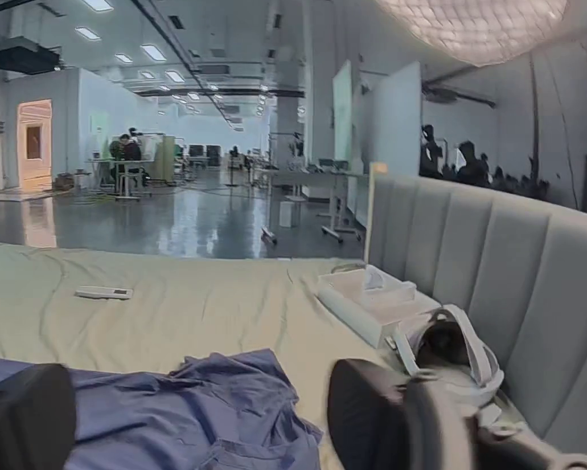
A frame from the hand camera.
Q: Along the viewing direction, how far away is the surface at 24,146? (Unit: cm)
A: The surface at 24,146 sits about 549.0 centimetres away.
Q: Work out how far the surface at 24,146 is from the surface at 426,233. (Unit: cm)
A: They're about 822.8 centimetres apart.
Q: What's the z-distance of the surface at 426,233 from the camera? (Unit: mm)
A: It's 868 millimetres away.
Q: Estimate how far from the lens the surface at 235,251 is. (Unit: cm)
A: Roughly 299.0 centimetres from the viewpoint.
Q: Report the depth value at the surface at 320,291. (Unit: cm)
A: I'd estimate 90.7 centimetres.
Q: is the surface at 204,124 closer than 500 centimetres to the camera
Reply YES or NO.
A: NO.
